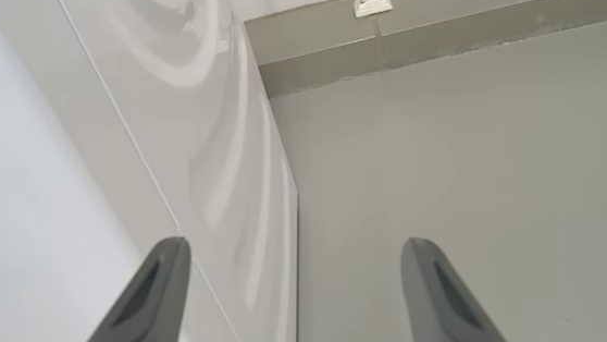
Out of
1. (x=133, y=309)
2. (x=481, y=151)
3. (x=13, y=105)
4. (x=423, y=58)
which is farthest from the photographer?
(x=423, y=58)

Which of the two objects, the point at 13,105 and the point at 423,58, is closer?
the point at 13,105

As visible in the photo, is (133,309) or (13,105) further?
(13,105)

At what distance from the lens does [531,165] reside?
0.753 m

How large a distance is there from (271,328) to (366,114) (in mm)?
562

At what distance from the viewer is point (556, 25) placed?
1.023m

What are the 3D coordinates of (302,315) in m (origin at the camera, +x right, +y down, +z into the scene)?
(-0.001, 0.176, 0.636)

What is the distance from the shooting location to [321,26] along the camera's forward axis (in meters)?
1.164

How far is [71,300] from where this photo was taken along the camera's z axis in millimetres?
284

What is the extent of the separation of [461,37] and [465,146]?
31.3cm

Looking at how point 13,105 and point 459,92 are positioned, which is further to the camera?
point 459,92

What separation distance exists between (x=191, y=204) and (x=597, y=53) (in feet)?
2.745

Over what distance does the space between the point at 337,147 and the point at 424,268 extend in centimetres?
82.2

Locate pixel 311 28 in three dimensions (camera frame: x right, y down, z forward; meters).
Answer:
(0.016, -0.300, 1.168)

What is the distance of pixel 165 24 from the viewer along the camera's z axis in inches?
15.06

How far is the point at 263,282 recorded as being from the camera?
19.87 inches

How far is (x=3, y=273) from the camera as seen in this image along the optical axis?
0.271 m

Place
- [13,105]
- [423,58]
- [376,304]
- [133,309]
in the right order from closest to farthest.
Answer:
1. [133,309]
2. [13,105]
3. [376,304]
4. [423,58]

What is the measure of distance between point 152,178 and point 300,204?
0.518m

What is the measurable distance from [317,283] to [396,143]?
0.309 meters

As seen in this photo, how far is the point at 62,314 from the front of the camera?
0.291m

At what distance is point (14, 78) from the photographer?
0.685 feet

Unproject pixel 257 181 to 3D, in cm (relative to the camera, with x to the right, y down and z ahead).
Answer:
(-4.9, 1.2, 56.5)
